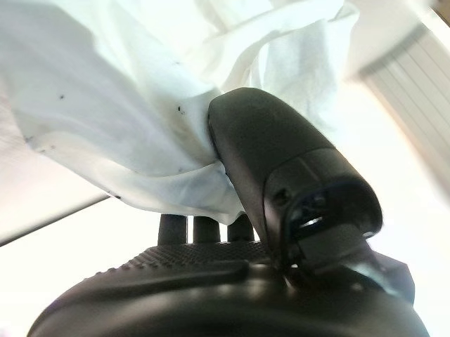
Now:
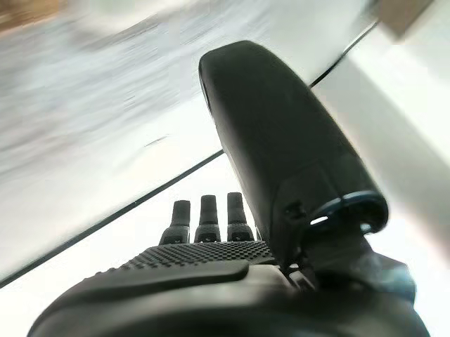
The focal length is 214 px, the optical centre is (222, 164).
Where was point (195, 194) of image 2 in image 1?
hidden
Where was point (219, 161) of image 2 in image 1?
hidden
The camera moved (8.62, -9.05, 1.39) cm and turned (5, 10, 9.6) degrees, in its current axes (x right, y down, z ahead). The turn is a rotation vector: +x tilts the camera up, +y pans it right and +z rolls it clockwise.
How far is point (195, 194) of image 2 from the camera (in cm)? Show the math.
In image 1: hidden, so can't triangulate
Depth by eye ≈ 135.9 cm
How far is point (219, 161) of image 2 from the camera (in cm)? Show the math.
In image 1: hidden, so can't triangulate
Depth by eye ≈ 142.0 cm
